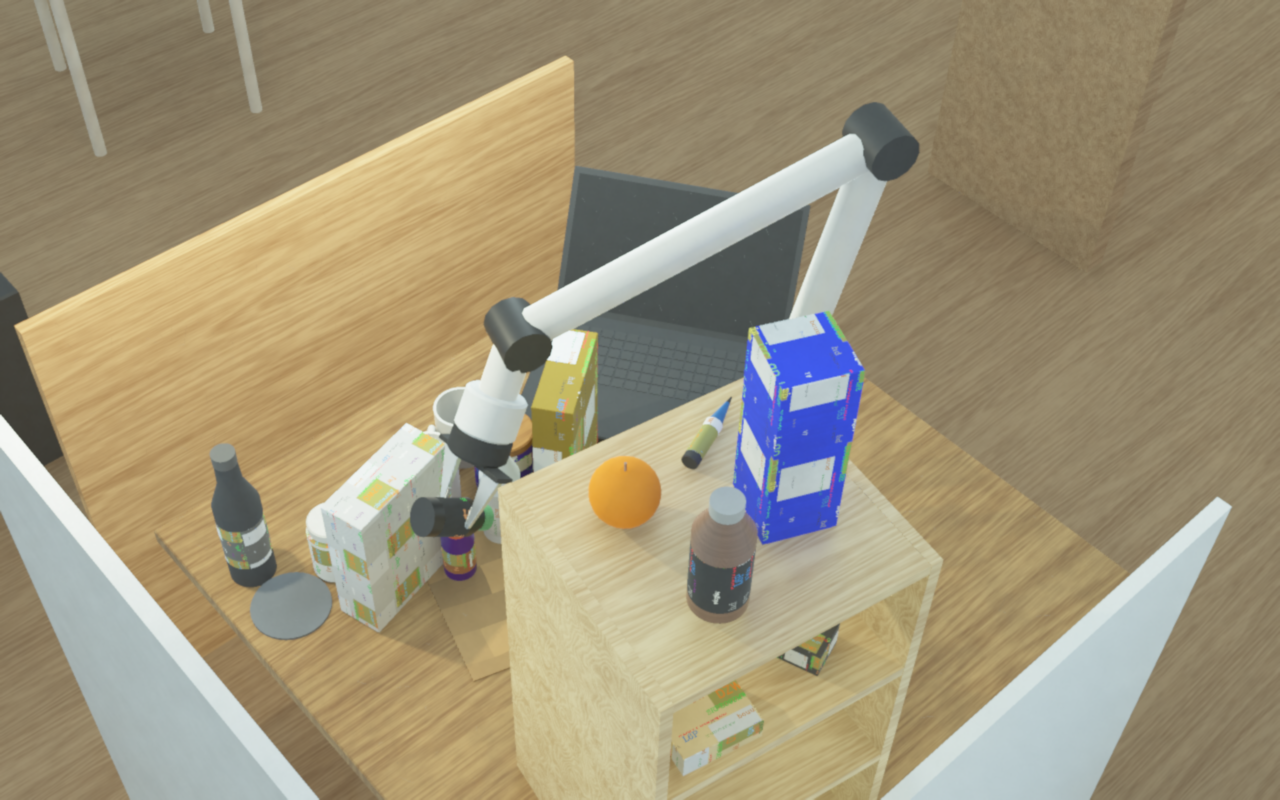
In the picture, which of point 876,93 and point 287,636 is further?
point 876,93

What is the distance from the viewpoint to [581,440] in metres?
2.009

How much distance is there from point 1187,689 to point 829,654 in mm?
1421

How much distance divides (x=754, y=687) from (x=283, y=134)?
256.7 cm

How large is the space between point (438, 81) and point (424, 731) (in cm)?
234.5

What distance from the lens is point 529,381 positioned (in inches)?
87.68

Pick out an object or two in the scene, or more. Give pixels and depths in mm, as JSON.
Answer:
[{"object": "box", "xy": [796, 425], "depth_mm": 1291}]

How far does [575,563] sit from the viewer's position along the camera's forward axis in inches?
54.54

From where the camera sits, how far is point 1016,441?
3074 mm

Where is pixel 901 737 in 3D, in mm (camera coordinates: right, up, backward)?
(316, -407, -1856)

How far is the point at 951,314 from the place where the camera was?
3320mm

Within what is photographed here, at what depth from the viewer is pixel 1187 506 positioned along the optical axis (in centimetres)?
297.0

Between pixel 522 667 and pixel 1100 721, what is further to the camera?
pixel 1100 721

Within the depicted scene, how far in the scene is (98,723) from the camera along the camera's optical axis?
2.185m

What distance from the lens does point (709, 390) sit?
2.222 m

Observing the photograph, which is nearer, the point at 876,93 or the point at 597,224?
the point at 597,224

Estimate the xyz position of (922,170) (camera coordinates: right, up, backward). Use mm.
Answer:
(671, 545, -3654)

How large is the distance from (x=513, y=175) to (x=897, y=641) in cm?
126.8
